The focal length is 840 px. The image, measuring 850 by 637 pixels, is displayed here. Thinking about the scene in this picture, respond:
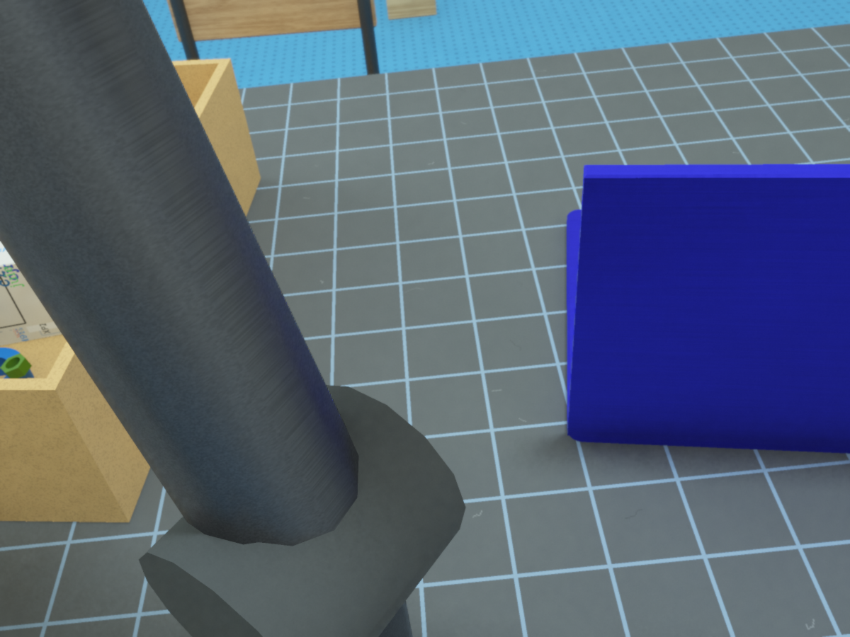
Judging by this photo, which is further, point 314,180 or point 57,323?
point 314,180

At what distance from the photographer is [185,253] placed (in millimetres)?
190

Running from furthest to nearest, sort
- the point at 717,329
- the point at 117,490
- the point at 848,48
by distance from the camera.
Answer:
the point at 848,48 > the point at 117,490 > the point at 717,329

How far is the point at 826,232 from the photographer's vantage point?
1.204 feet

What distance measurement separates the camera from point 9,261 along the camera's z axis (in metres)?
0.596

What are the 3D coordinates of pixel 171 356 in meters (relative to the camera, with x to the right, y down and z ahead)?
(-0.060, 0.009, 0.198)

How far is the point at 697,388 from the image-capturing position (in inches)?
18.55

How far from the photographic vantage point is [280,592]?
226 mm

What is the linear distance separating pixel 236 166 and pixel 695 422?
0.439 meters

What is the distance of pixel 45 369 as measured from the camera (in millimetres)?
617

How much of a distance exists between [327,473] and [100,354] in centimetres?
7.0

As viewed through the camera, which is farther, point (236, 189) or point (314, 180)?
point (314, 180)

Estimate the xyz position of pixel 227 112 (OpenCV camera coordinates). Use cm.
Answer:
(-16.5, -17.2, 70.0)

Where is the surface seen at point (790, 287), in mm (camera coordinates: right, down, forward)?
(173, -15, 397)

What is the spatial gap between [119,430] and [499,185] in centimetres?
40.0

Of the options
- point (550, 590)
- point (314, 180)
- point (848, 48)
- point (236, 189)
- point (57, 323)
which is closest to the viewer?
point (57, 323)

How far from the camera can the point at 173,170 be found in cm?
18.6

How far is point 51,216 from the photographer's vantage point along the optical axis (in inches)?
6.98

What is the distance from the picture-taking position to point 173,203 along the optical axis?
0.186 meters

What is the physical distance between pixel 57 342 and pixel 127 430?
1.508 feet

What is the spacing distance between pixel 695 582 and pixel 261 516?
12.27 inches

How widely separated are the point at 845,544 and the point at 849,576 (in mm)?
20

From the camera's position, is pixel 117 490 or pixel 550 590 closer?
pixel 550 590
